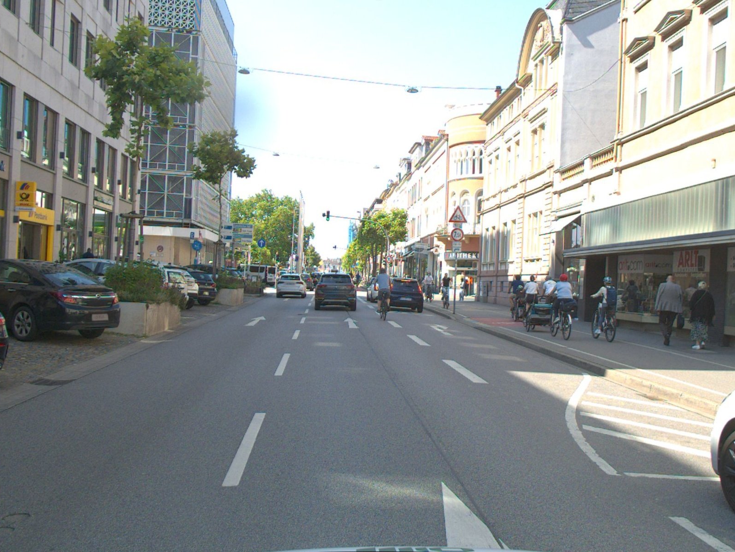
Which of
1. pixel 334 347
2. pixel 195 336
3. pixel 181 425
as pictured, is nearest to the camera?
pixel 181 425

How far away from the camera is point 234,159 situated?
34827mm

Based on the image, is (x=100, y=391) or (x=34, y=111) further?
(x=34, y=111)

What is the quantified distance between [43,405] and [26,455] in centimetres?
258

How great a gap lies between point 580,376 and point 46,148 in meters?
29.2

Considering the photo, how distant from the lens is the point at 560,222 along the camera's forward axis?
3257cm

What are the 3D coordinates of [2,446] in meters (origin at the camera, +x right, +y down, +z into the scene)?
(-3.19, 1.43, 6.55)

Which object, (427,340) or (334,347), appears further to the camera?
(427,340)

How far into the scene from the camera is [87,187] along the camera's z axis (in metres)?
39.9

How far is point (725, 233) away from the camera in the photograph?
17547mm

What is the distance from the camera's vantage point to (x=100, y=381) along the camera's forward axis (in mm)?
10516

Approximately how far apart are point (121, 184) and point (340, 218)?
79.5 feet

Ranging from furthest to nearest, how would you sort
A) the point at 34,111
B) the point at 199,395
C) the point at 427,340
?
1. the point at 34,111
2. the point at 427,340
3. the point at 199,395

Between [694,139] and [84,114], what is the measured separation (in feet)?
98.6

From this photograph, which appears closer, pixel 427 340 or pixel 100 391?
pixel 100 391

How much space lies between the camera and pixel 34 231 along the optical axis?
112 feet

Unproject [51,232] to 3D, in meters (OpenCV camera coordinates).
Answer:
(-14.90, -1.96, 35.10)

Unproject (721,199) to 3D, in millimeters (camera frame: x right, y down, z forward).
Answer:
(9379, -1925, 19544)

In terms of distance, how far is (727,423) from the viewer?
548 centimetres

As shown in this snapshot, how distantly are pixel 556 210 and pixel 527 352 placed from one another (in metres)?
17.9

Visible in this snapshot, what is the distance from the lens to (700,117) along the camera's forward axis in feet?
70.0

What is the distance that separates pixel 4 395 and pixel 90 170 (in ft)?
109

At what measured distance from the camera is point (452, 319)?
29.7 m
